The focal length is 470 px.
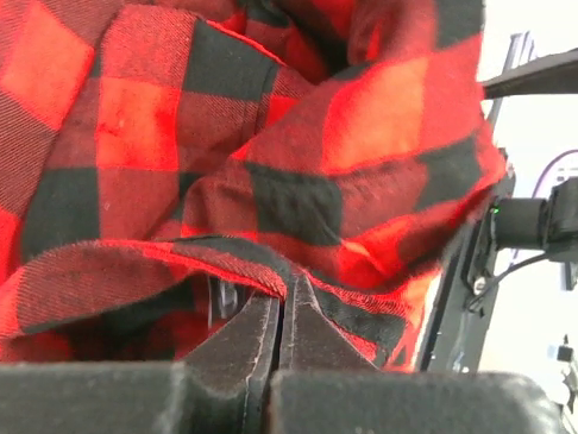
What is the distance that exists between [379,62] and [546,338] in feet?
2.68

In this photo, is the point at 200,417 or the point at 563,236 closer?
the point at 200,417

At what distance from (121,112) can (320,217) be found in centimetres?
10.0

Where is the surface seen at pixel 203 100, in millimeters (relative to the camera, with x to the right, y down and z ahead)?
(-39, -54, 218)

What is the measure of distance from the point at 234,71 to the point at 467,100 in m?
0.11

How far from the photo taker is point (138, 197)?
210mm

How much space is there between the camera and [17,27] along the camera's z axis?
18.1 centimetres

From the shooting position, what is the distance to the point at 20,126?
184 mm

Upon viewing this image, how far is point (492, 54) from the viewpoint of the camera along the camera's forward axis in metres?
0.58

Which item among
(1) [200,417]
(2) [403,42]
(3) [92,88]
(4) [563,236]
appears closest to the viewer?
(1) [200,417]

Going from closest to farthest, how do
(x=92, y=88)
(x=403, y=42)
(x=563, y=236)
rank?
(x=403, y=42) → (x=92, y=88) → (x=563, y=236)

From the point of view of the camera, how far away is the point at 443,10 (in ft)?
0.56

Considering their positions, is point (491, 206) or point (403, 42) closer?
point (403, 42)

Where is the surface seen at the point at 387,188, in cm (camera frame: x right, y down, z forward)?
(3.9, -1.1, 18.3)

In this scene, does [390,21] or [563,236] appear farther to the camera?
[563,236]

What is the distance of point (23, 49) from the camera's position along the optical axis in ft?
0.60

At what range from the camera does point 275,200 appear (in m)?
0.18

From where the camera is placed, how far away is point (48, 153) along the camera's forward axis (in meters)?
0.19

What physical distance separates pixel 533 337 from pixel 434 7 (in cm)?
73.3

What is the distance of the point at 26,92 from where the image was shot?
0.18 meters

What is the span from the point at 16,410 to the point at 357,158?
0.15 m

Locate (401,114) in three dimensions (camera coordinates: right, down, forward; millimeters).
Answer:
(43, -39, 177)

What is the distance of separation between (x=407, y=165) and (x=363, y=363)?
118mm
